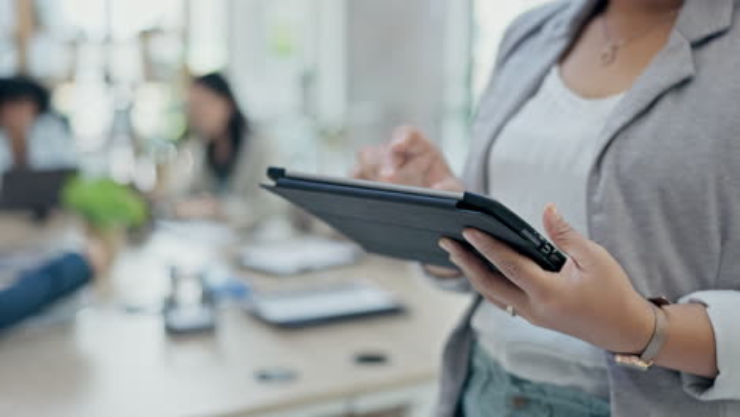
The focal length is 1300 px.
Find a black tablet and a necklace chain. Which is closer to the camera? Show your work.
Black tablet: at (408, 218), depth ≈ 105.3 cm
Necklace chain: at (625, 41), depth ≈ 115.9 cm
Depths: 105.3 < 115.9
Closer to the camera: black tablet
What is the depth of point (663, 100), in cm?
104.6
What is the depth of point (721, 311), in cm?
98.7
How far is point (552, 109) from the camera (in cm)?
115.3
